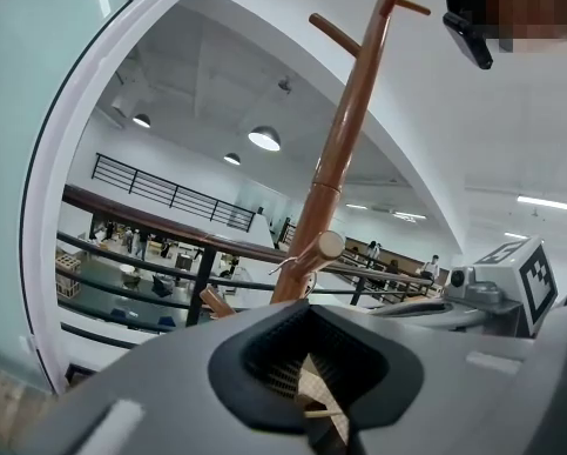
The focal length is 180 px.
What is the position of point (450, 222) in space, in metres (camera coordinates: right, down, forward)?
(3.388, -0.052, 2.715)

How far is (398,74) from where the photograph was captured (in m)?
1.21

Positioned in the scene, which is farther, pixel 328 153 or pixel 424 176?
pixel 424 176

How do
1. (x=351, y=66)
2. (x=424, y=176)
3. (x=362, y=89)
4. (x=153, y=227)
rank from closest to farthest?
1. (x=362, y=89)
2. (x=153, y=227)
3. (x=351, y=66)
4. (x=424, y=176)

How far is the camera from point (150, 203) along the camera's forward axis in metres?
5.76

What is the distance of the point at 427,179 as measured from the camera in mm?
1829

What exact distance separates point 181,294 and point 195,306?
6.58m

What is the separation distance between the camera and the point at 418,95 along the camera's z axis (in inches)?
54.09

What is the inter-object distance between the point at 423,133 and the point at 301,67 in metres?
1.77

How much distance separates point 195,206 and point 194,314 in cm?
647.4

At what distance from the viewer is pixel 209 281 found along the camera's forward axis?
0.93 meters

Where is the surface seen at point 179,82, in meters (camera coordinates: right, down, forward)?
(-2.956, -3.804, 3.666)

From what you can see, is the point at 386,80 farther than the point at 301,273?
Yes

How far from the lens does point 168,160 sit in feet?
19.13

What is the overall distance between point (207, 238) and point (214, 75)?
4267 mm

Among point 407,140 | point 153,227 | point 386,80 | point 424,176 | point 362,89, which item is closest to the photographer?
point 362,89

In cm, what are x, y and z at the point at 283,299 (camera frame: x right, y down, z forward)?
(-0.1, 7.8, 18.7)

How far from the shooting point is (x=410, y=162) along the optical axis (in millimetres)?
1532

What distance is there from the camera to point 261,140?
2.64 metres

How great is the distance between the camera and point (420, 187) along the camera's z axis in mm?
1945

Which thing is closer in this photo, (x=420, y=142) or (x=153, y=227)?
(x=153, y=227)

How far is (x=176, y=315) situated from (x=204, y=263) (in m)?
5.04

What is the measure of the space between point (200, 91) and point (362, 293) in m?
5.72
